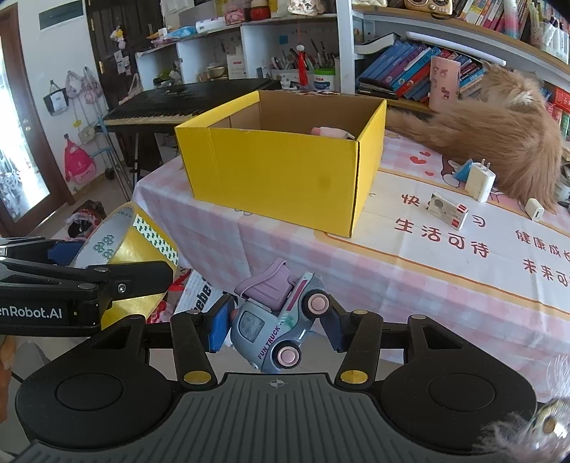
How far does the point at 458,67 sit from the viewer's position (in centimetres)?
46.2

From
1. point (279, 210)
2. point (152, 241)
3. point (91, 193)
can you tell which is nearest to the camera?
point (152, 241)

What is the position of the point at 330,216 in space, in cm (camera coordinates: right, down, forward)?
(6.1, -2.2, 28.8)

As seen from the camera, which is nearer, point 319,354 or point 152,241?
point 152,241

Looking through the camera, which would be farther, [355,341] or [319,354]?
[319,354]

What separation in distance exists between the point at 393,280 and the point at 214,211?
0.246m

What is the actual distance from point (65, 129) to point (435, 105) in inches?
104.24

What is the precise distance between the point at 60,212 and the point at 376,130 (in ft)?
8.942

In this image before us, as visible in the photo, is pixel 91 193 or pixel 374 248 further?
pixel 91 193

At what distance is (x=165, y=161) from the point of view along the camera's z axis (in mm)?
1512

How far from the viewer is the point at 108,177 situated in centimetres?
218.0

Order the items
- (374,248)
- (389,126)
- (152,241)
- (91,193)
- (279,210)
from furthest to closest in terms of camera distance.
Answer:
(91,193)
(389,126)
(279,210)
(374,248)
(152,241)

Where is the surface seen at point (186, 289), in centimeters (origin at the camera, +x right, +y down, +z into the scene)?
(-31.7, 18.8, 91.1)

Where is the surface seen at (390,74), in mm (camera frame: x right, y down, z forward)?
(352, -492, 642)

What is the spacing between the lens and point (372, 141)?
287 mm

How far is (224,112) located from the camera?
381 mm

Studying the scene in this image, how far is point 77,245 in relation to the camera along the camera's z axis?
16.3 cm

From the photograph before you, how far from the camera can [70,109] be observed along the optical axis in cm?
163.8

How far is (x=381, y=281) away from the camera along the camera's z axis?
26.0cm

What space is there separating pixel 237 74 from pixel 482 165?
0.958 m

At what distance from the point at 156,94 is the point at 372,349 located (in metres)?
1.309

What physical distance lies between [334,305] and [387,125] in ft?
1.925

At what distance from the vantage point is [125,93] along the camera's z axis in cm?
170.8
